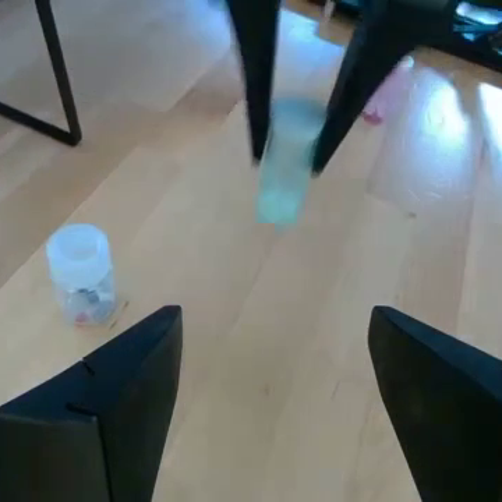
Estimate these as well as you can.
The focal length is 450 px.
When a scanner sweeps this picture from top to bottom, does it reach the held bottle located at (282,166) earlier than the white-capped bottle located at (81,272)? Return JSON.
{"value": "yes"}

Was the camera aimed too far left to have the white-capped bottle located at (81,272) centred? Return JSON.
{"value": "no"}

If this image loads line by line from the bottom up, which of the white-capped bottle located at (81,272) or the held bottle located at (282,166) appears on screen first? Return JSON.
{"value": "the white-capped bottle"}

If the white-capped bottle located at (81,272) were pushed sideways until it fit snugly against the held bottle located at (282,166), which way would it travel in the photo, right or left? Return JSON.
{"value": "right"}

